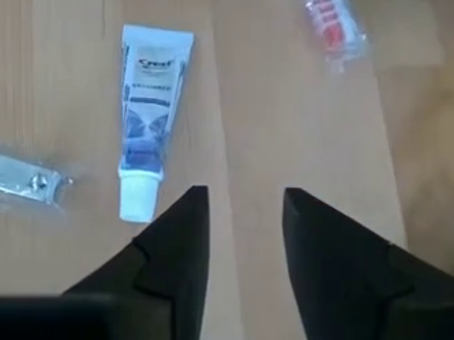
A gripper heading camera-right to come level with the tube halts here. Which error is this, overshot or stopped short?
overshot

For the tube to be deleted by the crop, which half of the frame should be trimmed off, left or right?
left

